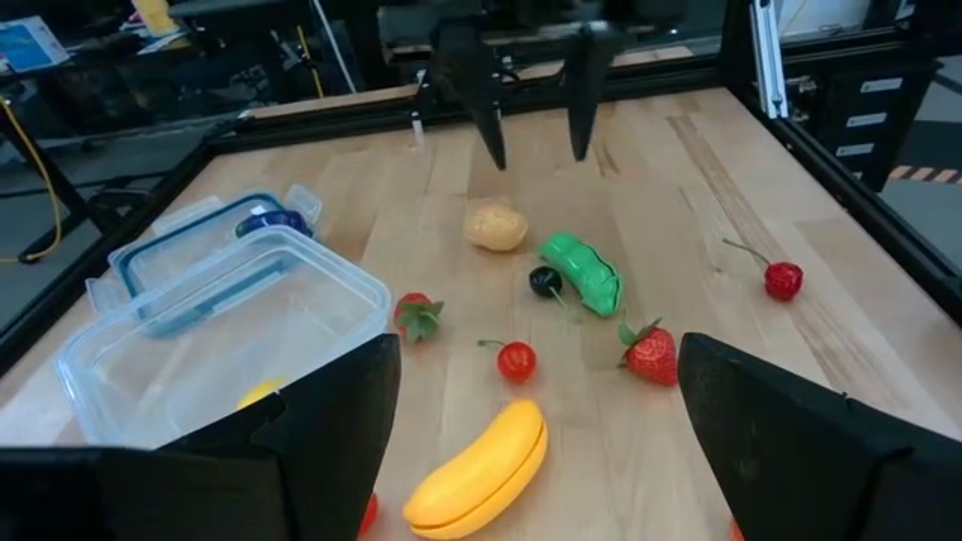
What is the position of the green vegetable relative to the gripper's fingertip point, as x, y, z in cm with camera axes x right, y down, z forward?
(5.2, -3.6, 26.6)

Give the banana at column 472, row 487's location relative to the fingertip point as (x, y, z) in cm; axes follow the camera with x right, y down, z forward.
(-1.6, 8.6, 13.1)

